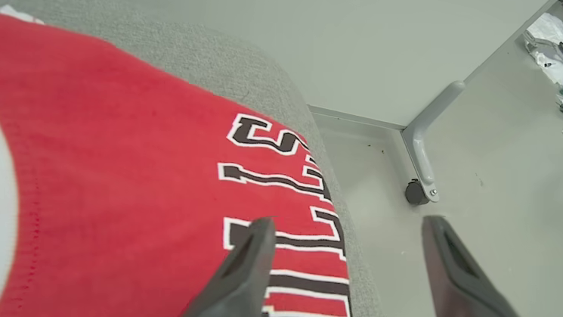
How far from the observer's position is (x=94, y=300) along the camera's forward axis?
111 millimetres

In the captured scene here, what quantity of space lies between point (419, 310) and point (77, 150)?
71.5 centimetres

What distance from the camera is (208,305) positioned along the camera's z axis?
7.6cm

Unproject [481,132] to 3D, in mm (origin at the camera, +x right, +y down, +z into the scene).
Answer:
(621, -86, 1105)

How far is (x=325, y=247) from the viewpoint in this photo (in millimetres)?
151

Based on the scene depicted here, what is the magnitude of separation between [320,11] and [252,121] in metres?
0.475

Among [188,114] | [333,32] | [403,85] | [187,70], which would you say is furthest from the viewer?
[403,85]

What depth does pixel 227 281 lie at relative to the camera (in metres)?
0.083

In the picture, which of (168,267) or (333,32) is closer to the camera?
(168,267)

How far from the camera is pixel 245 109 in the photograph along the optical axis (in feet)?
0.646

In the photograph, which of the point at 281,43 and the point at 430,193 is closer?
the point at 281,43

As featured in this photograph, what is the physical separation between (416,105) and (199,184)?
2.586 ft

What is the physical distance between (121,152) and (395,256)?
704 mm

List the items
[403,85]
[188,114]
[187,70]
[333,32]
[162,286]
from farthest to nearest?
[403,85] > [333,32] > [187,70] > [188,114] > [162,286]

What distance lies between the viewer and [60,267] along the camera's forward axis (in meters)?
0.111

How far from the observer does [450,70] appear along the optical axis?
76.5 centimetres

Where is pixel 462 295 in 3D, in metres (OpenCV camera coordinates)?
(0.038, 0.028, 0.071)

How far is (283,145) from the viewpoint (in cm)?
19.1

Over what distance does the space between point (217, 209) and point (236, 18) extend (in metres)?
0.511

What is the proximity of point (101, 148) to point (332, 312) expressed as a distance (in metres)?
0.103

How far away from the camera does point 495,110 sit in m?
1.222

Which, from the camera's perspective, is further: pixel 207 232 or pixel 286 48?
pixel 286 48

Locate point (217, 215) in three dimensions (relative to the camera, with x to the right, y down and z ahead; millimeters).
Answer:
(-23, 21, 140)
